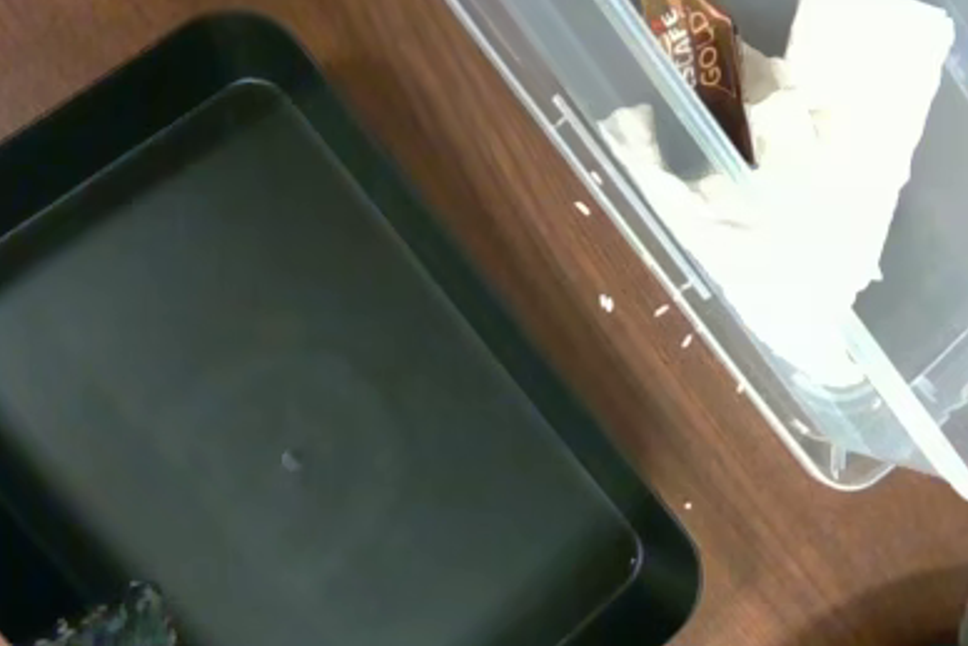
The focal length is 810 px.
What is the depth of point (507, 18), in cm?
32.7
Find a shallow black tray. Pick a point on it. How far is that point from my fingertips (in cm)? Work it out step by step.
Where the fingertips would meet: at (565, 623), depth ~ 9.5 cm
Shallow black tray: at (158, 362), depth ~ 29.8 cm
Forward = object depth - fingertip depth = 29.8 - 9.5 = 20.3 cm
Right of the fingertips ~ -15.2 cm
Down from the fingertips ~ -2.4 cm
Distance = sqrt(forward**2 + right**2 + down**2) = sqrt(20.3**2 + (-15.2)**2 + (-2.4)**2) = 25.5 cm
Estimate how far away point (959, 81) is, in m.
0.378
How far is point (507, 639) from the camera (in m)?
0.323
